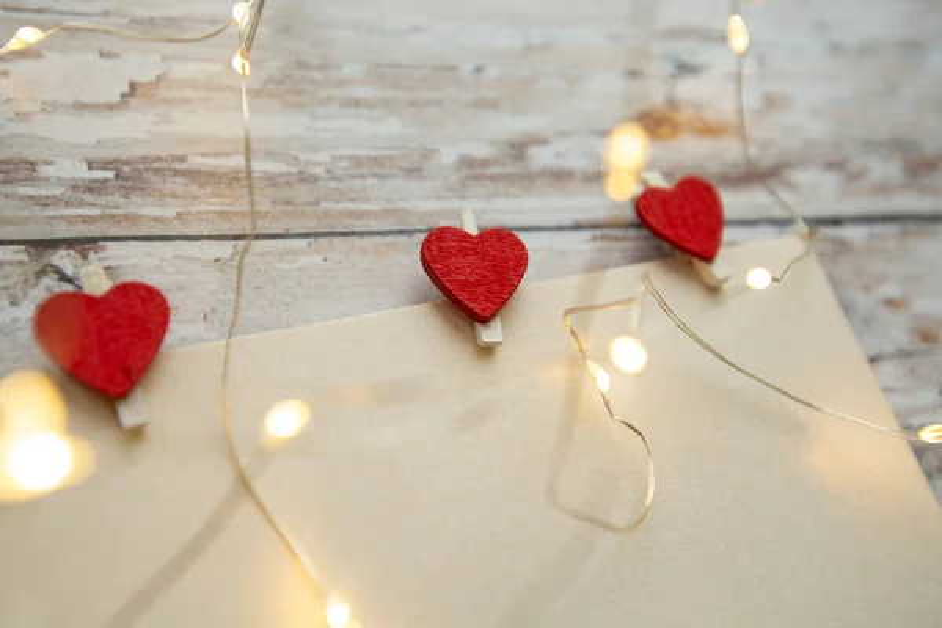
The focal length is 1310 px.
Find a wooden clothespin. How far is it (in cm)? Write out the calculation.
Pixel: (135, 396)
Endpoints: (90, 264), (137, 427)
Size in pixels = √((137 - 90)² + (427 - 264)²) = 170 px
Actual size ≈ 3.2 cm
Depth = focal length × actual size / size in pixels = 1310 × 3.2 / 170 = 24.7 cm
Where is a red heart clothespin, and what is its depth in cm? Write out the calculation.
Pixel: (104, 336)
Endpoints: (33, 333), (162, 336)
Size in pixels = √((162 - 33)² + (336 - 333)²) = 129 px
Actual size ≈ 2.4 cm
Depth = focal length × actual size / size in pixels = 1310 × 2.4 / 129 = 24.4 cm
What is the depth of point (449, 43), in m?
0.31
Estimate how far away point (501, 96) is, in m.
0.31
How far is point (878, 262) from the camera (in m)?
0.31
